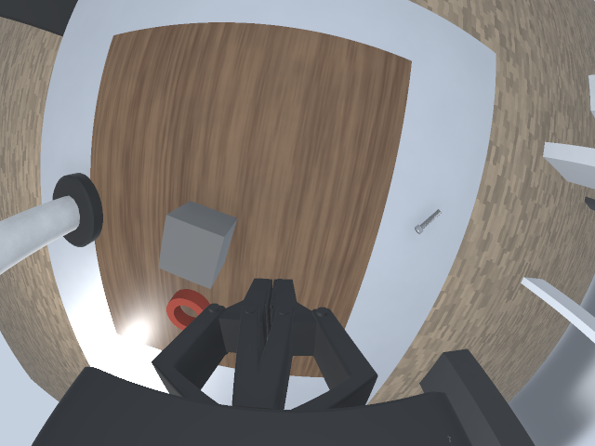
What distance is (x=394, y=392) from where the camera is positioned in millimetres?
1283

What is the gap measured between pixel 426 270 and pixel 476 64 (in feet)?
0.85

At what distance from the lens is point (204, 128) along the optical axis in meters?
0.19

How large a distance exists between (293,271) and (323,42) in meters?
0.23

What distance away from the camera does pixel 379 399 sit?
129.6 cm

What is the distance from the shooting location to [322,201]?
0.21 m

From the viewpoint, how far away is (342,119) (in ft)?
0.63

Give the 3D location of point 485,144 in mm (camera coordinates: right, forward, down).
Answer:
(220, 201, -92)

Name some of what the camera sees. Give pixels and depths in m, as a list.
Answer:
- bolt (427, 222): 0.219 m
- cube (196, 242): 0.169 m

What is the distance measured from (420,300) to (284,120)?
0.853 ft

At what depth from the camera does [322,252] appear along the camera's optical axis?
0.755 ft

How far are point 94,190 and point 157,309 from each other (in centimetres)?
16.5

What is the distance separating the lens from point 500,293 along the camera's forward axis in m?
1.07

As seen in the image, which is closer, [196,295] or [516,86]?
[196,295]

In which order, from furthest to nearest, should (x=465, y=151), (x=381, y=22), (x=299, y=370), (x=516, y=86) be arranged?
(x=516, y=86), (x=299, y=370), (x=465, y=151), (x=381, y=22)

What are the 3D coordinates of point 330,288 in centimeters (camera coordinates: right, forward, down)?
(3.5, 24.3, 7.0)

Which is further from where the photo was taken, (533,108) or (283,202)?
(533,108)

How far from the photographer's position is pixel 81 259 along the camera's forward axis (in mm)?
225
